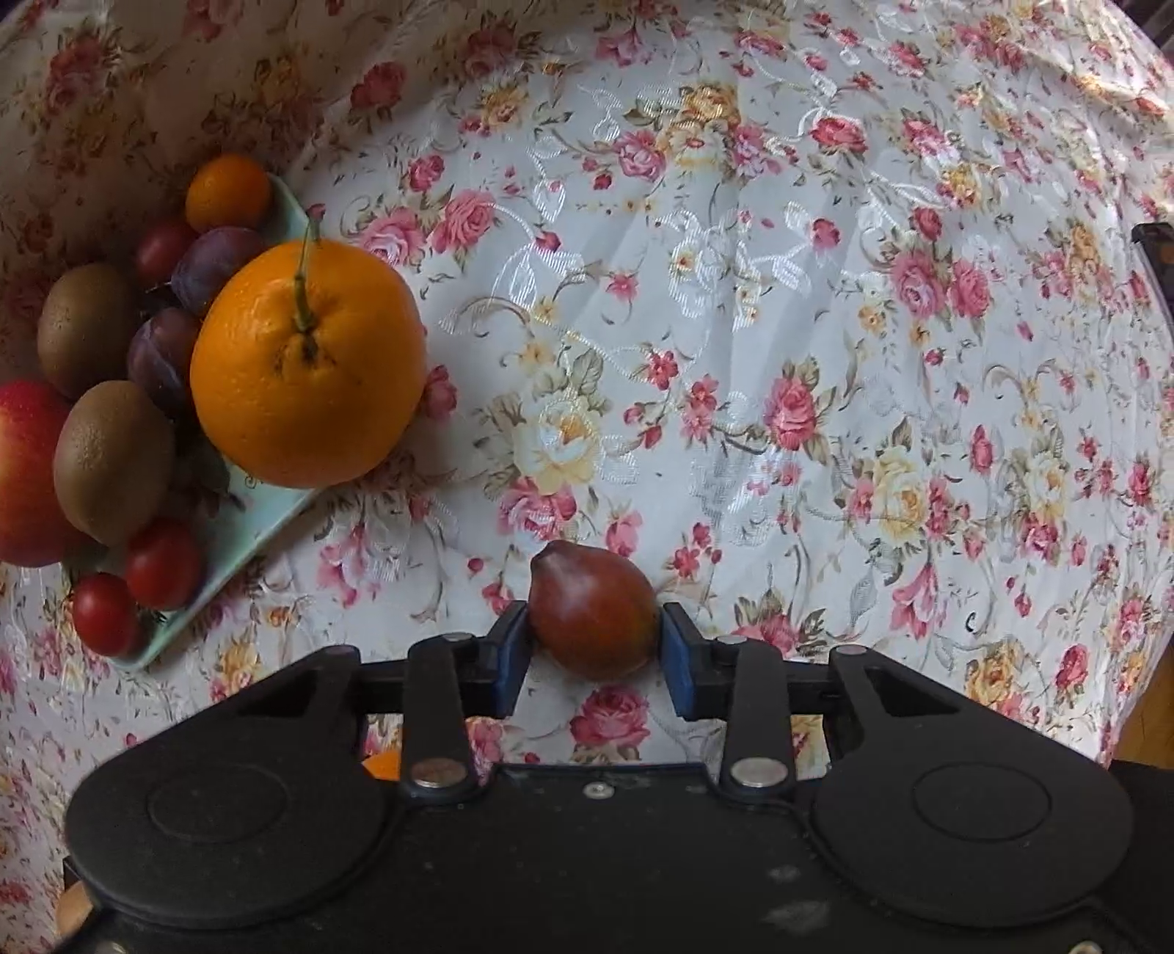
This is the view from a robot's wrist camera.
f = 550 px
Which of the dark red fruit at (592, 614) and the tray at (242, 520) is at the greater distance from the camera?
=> I'd go with the tray.
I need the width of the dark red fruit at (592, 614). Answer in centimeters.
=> Roughly 3.0 cm.
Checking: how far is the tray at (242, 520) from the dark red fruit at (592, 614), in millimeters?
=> About 131 mm apart.
